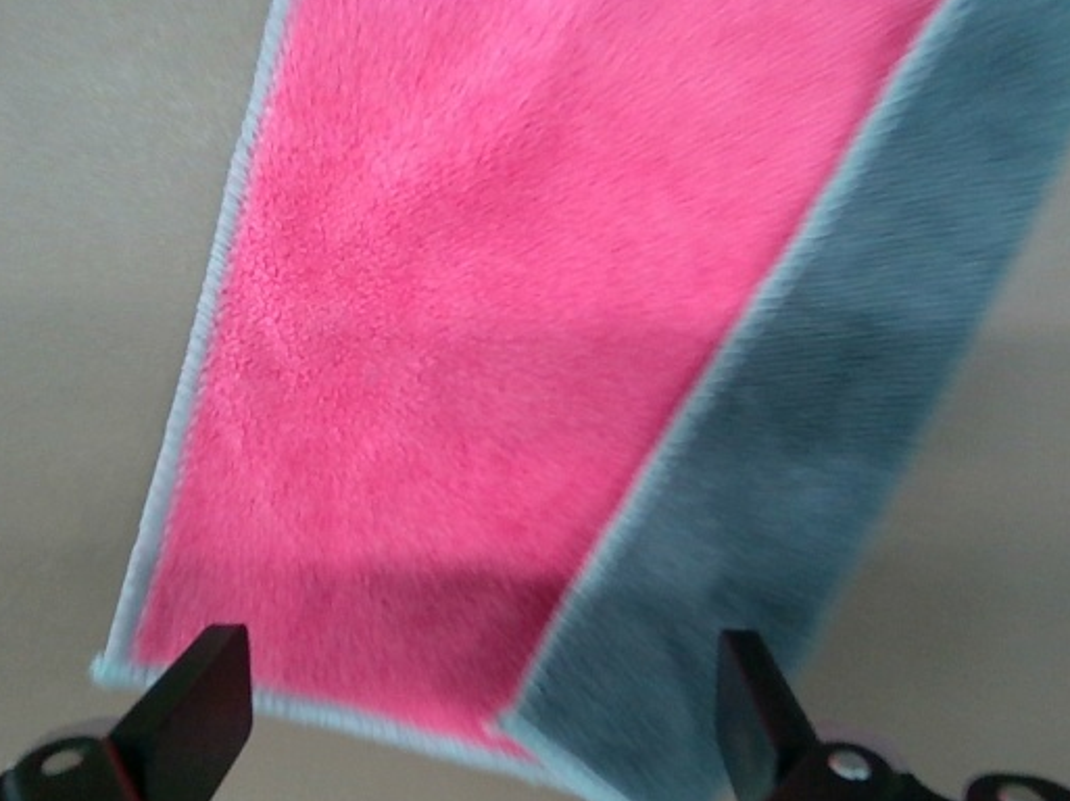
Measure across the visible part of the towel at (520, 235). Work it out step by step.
Real size ≈ 18.2 cm
Opposite edges: (239, 151), (953, 364)
Apparent size = √((953 - 239)² + (364 - 151)²) = 745 px
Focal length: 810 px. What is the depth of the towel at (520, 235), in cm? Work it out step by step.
Depth = focal length × real size / apparent size = 810 × 18.2 / 745 = 19.8 cm
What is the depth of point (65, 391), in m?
0.203
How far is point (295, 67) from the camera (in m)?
0.192
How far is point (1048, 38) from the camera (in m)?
0.181
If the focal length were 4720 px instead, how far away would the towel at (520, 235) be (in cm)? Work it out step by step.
Depth = focal length × real size / apparent size = 4720 × 18.2 / 745 = 115.3 cm
